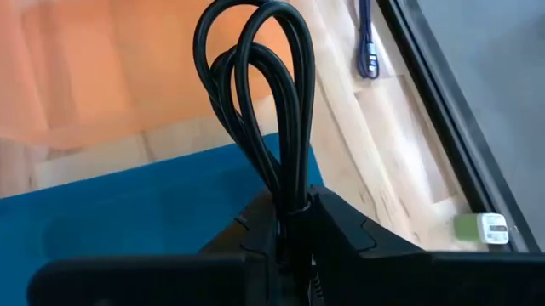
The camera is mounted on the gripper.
Q1. Is it the case that the spot at pixel column 137, row 36 is closer to the camera than the spot at pixel column 234, row 269? Write 1 for yes and 0 for no.
A1. 0

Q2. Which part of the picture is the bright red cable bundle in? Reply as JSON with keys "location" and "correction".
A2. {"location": "centre, extending up from the gripper", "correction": "the cable bundle is black, not bright red"}

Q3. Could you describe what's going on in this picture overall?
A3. A dark gripper at the bottom of the view is holding up a looped bundle of black cable over a light wooden surface. Behind it are a flat orange area and a flat blue area, with a grey panel with a dark edge on the right. The end of a dark blue cable and a small green and white item also lie on the wood.

Q4. Which lies at the greater depth: the spot at pixel column 184, row 228 or the spot at pixel column 346, row 275?
A4. the spot at pixel column 184, row 228

Q5. Can you tell how far the point near column 128, row 69 is from the camera? I need it in cm.
A5. 29.8 cm

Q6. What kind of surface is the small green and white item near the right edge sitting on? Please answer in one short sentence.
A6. It is on a light wooden surface, beside a dark-edged grey panel.

Q7. Which of the spot at pixel column 512, row 233 or the spot at pixel column 106, row 171 is the shorter distance from the camera?
A7. the spot at pixel column 106, row 171

